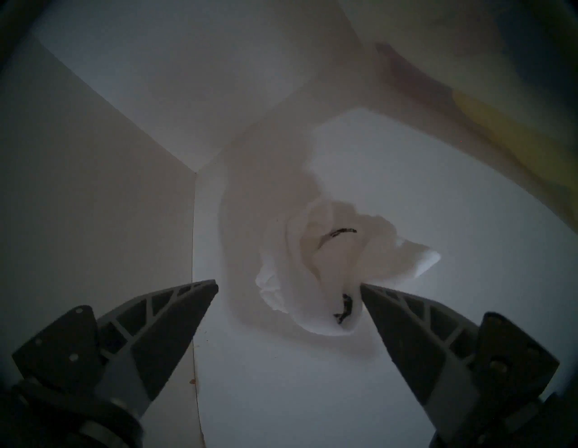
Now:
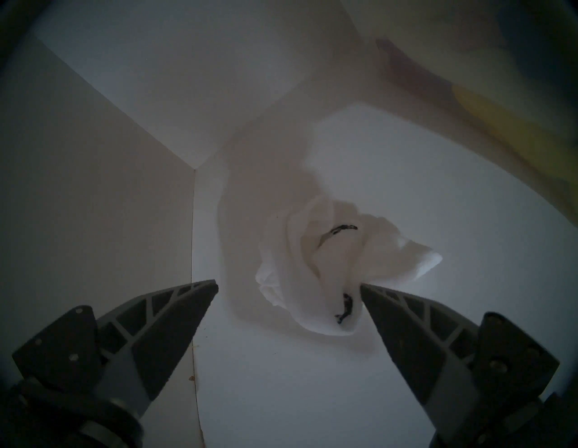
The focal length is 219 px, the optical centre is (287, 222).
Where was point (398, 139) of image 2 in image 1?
[398, 143]
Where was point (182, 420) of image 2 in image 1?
[182, 422]
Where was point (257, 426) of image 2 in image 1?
[257, 428]
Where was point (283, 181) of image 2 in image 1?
[283, 184]
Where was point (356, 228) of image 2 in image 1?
[355, 231]
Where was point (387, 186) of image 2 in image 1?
[386, 189]
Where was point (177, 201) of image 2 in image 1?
[178, 204]
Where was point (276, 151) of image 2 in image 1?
[276, 154]
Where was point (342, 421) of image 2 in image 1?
[343, 422]
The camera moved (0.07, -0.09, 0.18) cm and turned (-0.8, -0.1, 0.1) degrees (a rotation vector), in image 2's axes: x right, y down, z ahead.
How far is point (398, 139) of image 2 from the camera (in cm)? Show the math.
Match in image 1: (398, 143)
Lens distortion: small
Corrected for the turn = (398, 143) rotated by (0.8, 0.1, -0.1) degrees = (399, 139)
Disparity in x = 399 - 398 = 1 px, too small to triangulate
Depth by eye: about 20.8 cm
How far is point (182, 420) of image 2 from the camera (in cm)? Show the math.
Match in image 1: (182, 422)
Lens distortion: too large to triangulate
Depth by eye: about 16.1 cm
